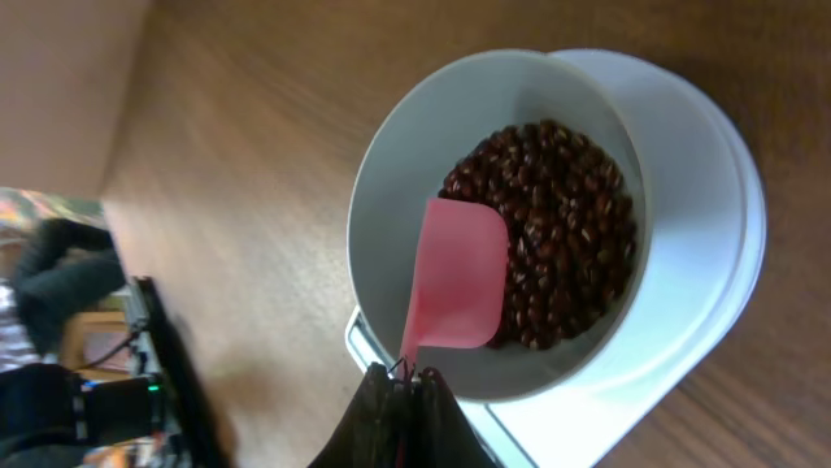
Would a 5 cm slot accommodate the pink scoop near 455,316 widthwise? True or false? true
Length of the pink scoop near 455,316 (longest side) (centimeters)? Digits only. 4.2
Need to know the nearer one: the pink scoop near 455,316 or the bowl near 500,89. pink scoop
